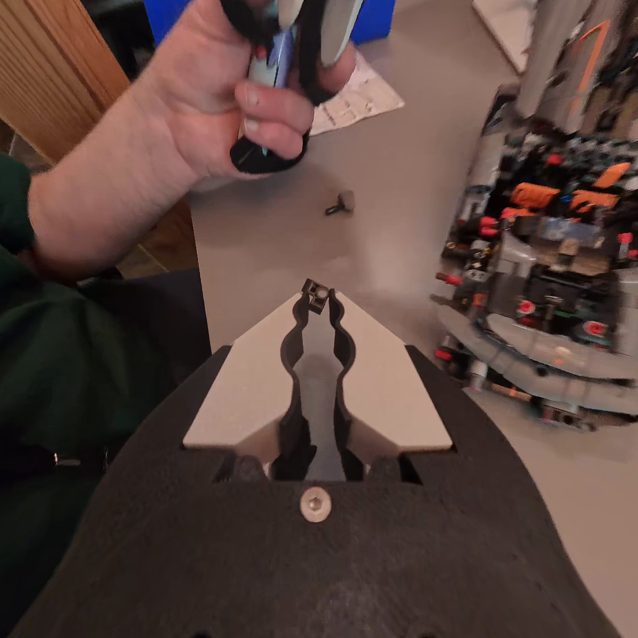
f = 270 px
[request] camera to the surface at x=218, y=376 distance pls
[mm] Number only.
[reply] 81
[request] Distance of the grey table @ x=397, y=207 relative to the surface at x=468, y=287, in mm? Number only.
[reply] 101
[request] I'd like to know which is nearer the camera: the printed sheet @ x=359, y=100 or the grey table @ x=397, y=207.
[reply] grey table
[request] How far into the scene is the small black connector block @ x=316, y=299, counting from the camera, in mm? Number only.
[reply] 150
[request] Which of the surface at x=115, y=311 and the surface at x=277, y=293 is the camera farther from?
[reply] surface at x=115, y=311
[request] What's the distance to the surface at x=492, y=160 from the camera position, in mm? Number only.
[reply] 183
